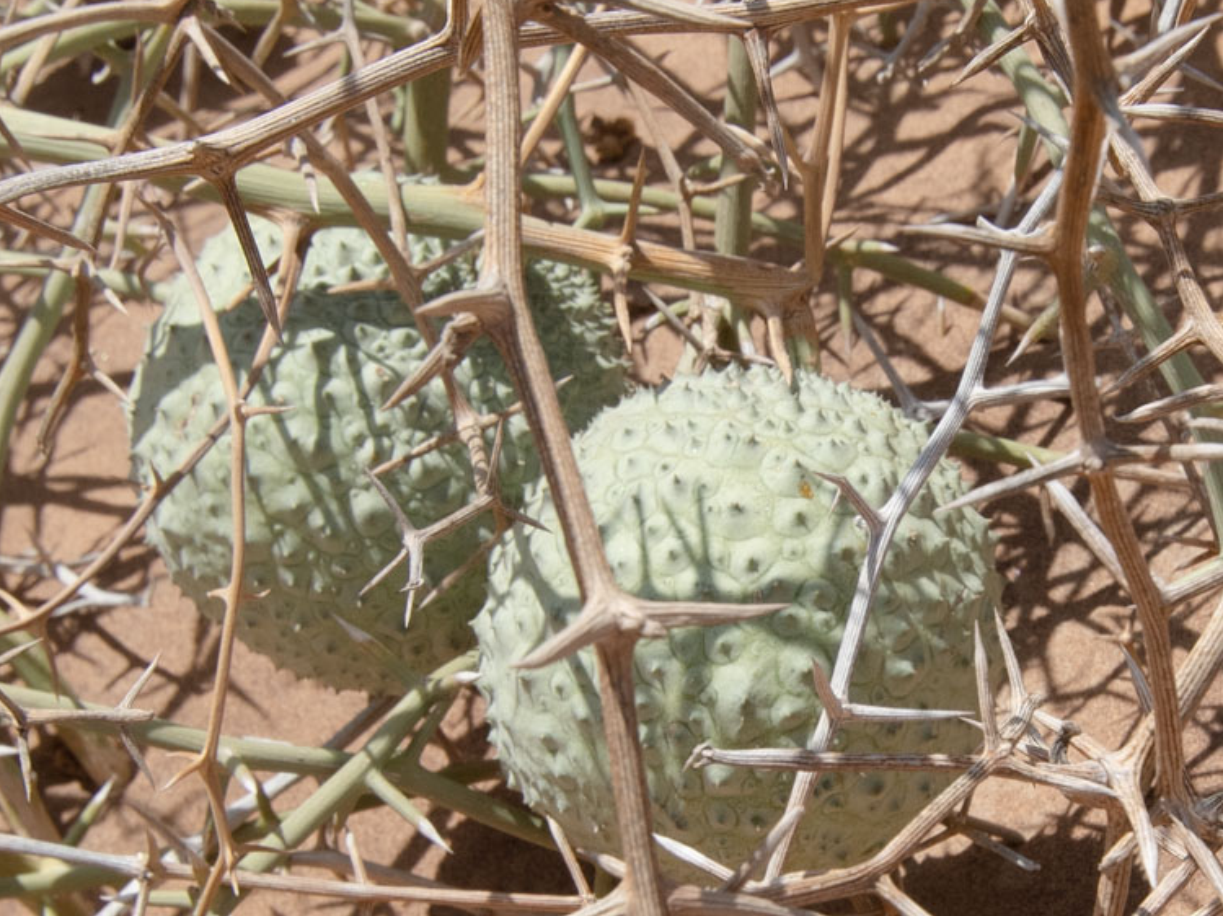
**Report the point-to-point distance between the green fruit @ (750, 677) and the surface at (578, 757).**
Approximately 3.5 cm.

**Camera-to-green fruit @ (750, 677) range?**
The depth is 53.5 cm.

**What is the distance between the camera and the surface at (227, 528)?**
I'd estimate 60.4 cm.

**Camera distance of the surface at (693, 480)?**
Its depth is about 54.4 cm.

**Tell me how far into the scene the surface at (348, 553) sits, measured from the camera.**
Somewhere near 60.0 cm.

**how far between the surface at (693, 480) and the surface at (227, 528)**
The distance is about 11.4 cm.

